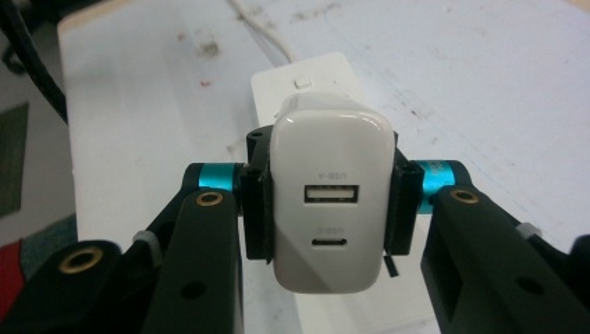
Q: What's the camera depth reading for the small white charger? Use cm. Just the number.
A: 6.4
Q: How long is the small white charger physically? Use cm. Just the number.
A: 4.2
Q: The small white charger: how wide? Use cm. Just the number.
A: 2.4
